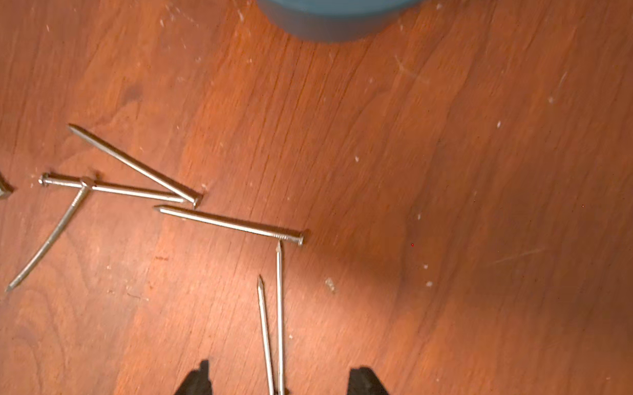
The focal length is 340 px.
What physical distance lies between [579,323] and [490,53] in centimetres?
12.4

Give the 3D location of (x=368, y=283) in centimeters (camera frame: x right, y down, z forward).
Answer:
(2.4, 3.9, 16.9)

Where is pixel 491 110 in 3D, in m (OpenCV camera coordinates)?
(0.077, -0.036, 0.163)

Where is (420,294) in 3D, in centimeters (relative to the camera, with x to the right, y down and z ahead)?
(4.8, 4.3, 17.0)

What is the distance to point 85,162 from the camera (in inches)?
6.23

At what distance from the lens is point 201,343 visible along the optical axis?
169 mm

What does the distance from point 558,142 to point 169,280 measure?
0.191 meters

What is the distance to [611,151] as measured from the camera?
0.549ft

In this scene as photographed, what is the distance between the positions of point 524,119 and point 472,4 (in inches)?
2.08

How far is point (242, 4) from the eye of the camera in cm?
15.4

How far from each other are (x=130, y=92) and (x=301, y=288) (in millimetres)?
120

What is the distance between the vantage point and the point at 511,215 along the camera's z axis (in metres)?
0.168

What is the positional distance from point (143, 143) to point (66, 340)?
0.343 feet

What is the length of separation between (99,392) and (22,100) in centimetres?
14.3

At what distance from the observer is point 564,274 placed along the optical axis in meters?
0.172

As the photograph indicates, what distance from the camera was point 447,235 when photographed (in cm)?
16.8

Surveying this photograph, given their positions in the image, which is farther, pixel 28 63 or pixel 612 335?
pixel 612 335

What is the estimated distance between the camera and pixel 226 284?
0.166 m

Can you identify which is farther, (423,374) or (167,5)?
(423,374)

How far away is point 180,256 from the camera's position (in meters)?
0.164
